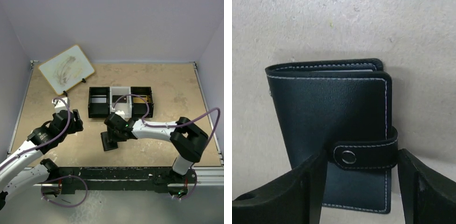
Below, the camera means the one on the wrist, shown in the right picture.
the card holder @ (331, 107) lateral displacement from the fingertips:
left by 17 mm
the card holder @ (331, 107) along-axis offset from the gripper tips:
10 mm
